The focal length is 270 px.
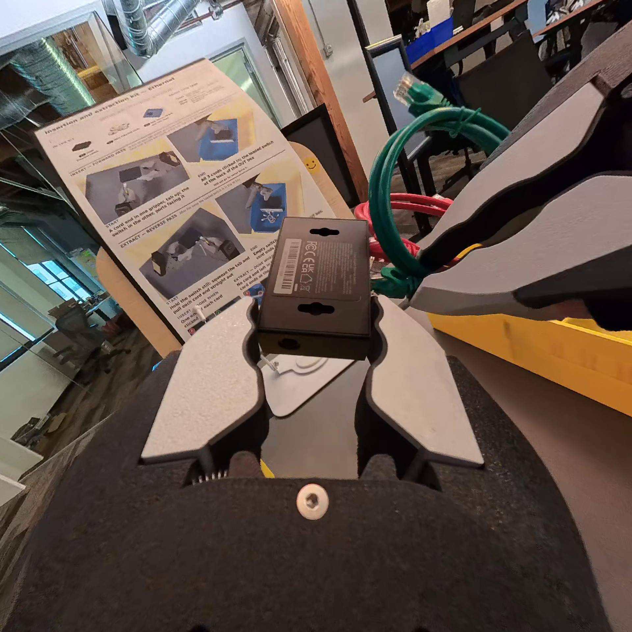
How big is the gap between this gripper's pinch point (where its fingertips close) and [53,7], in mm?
2985

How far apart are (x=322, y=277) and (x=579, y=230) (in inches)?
3.67

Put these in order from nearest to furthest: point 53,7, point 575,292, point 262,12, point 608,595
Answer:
point 575,292, point 608,595, point 53,7, point 262,12

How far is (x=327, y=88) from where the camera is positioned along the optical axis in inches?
98.81

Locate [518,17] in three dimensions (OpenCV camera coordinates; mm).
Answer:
(1473, -2164, 1925)

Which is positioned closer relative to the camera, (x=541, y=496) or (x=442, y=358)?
(x=541, y=496)

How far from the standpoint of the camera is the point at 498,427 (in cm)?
6.8

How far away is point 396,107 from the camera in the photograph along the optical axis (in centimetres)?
78.0

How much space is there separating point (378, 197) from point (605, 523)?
29.2cm

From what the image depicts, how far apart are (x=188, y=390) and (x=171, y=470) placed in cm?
2.3

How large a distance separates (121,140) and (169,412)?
1.530ft

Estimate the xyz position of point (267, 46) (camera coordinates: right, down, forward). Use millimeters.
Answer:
(-686, -3776, 3720)

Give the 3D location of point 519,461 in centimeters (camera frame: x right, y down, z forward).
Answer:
(4.6, 3.3, 6.1)

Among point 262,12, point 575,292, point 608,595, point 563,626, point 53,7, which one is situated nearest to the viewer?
point 563,626

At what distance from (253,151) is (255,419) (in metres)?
0.414

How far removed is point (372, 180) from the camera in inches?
5.93

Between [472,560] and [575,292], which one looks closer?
[472,560]

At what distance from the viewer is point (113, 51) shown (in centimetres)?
201.9

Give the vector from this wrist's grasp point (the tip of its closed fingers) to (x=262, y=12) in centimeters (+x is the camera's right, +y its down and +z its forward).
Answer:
(-62.7, -357.4, 298.8)

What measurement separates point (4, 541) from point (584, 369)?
3203mm

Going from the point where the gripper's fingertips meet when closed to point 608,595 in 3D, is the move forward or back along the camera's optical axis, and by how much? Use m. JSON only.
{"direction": "forward", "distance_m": 0.031}

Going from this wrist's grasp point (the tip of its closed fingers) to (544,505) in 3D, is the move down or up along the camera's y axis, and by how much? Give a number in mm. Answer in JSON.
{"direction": "down", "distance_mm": 47}

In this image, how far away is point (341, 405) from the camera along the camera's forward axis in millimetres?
399

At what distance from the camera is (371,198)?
5.83 inches

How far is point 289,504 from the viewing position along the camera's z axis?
0.049 metres

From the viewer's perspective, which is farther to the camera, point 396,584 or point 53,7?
point 53,7

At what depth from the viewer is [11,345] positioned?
12.131 ft
